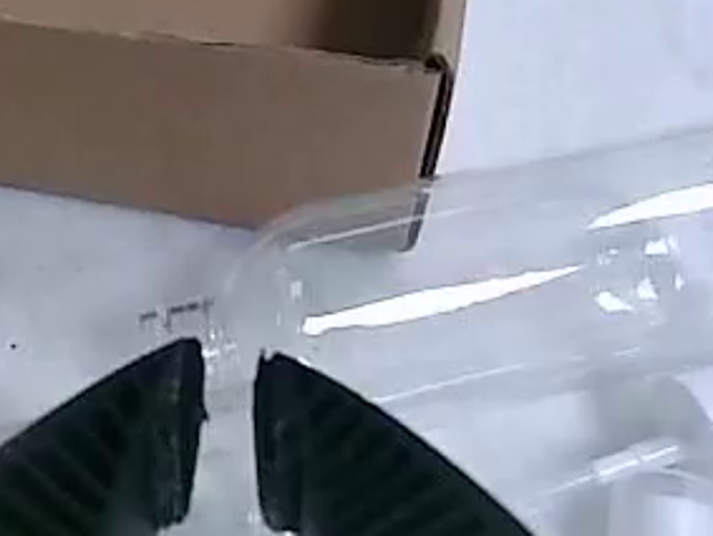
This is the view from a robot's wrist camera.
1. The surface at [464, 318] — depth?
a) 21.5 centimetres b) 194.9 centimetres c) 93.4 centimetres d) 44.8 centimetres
a
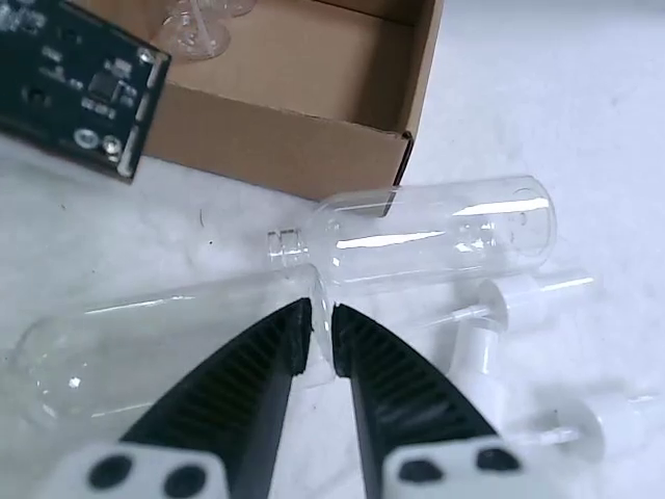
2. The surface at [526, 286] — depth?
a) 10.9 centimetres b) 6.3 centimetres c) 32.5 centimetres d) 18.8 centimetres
d
